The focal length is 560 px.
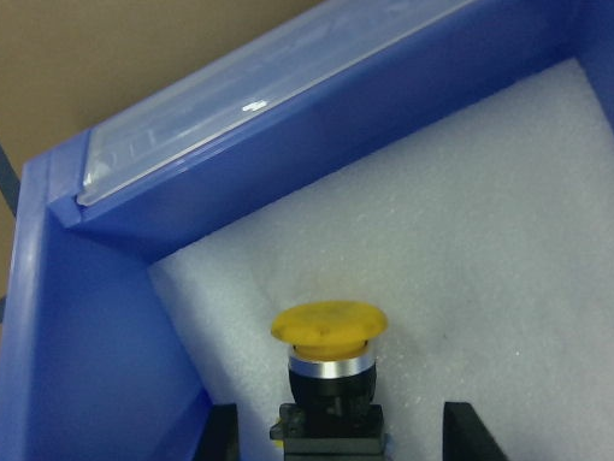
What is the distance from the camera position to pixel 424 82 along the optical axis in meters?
0.18

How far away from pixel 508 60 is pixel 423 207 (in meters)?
0.06

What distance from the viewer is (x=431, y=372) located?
204 millimetres

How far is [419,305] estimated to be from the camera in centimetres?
20.4

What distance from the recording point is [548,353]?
200 mm

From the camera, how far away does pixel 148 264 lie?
222 mm

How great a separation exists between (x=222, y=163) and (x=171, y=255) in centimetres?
5.7

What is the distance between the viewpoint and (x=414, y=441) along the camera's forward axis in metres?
0.20

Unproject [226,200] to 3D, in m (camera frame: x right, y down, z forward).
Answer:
(-0.029, -0.011, 0.202)

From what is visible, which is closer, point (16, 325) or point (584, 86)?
point (16, 325)

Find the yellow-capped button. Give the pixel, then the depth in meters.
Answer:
(328, 353), 0.186 meters

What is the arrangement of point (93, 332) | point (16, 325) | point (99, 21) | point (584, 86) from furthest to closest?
point (99, 21), point (584, 86), point (93, 332), point (16, 325)

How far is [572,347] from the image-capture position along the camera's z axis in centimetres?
19.9

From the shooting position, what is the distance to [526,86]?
0.647 ft

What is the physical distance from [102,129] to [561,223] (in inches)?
6.45

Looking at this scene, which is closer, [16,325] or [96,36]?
[16,325]

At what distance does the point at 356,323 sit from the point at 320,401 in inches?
1.12

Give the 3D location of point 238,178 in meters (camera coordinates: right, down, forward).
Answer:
(-0.024, -0.018, 0.194)
